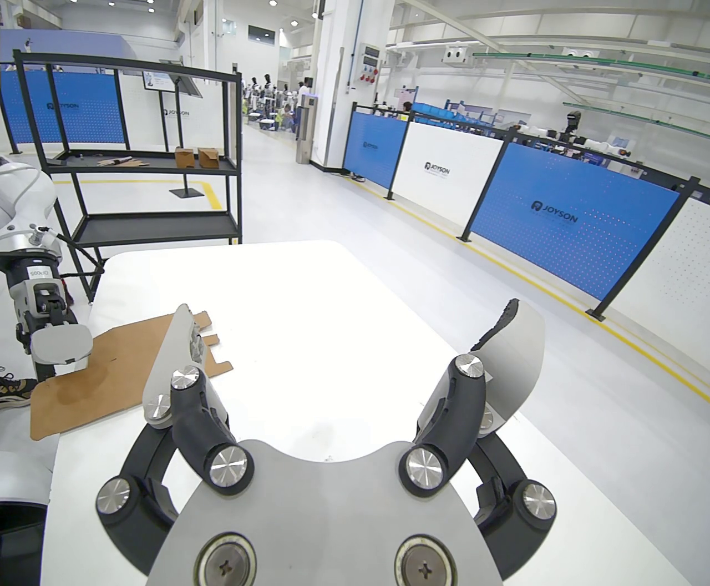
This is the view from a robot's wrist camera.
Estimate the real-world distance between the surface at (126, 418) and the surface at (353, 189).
about 400.4 centimeters
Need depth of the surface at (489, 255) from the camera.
about 271.2 centimeters
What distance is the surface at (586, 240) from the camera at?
about 209.8 centimeters
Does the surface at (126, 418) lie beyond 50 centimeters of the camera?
nope
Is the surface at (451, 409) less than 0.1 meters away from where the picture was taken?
yep
